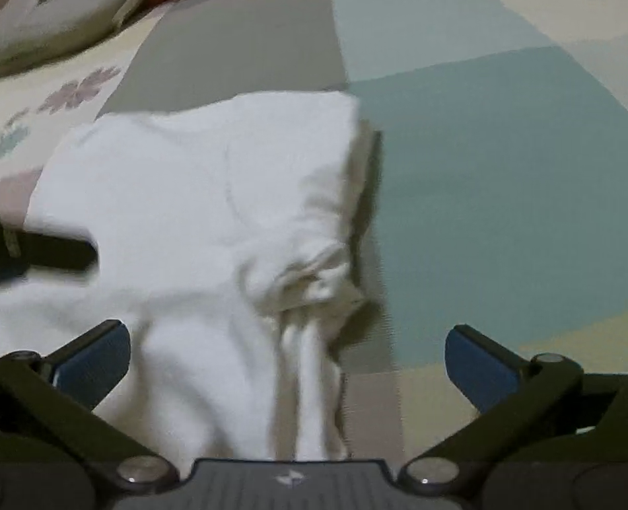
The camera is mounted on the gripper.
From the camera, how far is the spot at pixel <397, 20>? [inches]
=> 16.8 in.
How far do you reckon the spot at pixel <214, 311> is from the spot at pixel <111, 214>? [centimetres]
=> 10.8 cm.
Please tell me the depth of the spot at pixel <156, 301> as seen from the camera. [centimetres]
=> 20.4 cm.
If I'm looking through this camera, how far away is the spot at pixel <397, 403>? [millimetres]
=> 181 mm.
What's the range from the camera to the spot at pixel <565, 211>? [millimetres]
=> 223 mm.
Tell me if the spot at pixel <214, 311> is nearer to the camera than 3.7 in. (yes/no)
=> No.
